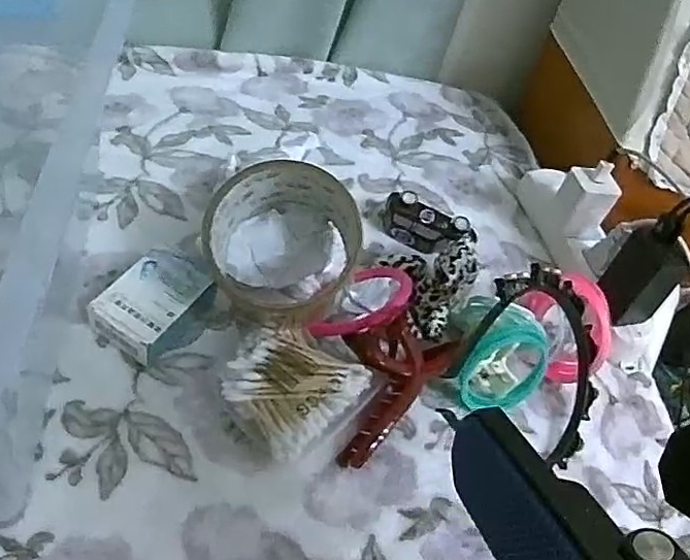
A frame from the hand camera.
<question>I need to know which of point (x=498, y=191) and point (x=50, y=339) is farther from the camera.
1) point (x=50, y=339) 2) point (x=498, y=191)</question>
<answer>2</answer>
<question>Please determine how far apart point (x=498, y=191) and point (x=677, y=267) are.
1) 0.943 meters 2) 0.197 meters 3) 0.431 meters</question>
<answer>2</answer>
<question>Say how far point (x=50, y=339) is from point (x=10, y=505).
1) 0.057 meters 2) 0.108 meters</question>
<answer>2</answer>
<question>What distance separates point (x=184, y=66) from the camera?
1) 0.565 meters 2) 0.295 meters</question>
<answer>1</answer>
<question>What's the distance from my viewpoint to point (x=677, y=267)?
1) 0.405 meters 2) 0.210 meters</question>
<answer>1</answer>
